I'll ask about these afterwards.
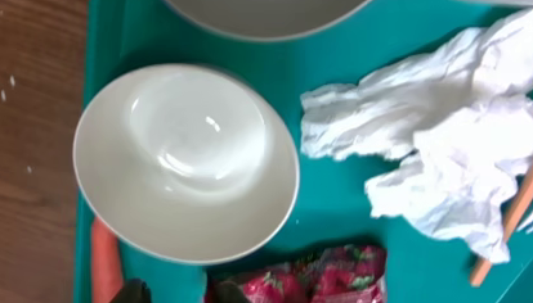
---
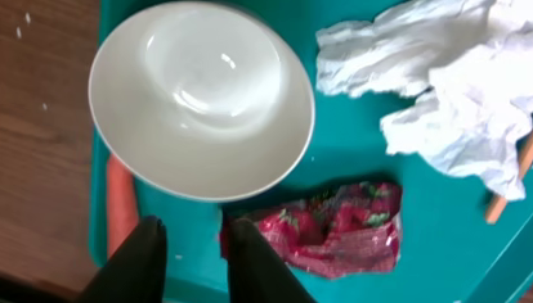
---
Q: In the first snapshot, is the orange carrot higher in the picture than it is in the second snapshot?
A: no
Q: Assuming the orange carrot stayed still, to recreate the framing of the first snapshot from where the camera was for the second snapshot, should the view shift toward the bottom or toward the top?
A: toward the top
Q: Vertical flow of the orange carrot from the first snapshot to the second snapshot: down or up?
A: up
